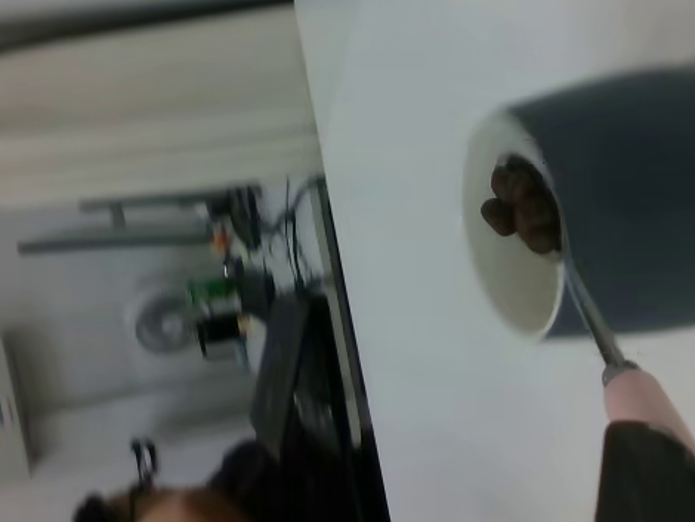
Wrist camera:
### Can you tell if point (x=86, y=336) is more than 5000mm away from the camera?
no

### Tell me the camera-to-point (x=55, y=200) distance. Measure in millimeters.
The distance between the lens and point (x=55, y=200) is 890mm.

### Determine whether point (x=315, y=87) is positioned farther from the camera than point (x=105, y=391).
no

